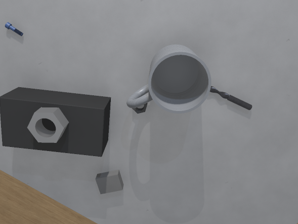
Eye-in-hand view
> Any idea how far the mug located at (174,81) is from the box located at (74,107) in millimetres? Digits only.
138
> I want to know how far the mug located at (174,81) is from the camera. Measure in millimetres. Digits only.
382
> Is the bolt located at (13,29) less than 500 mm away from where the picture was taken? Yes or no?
yes
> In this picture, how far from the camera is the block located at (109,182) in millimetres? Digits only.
425
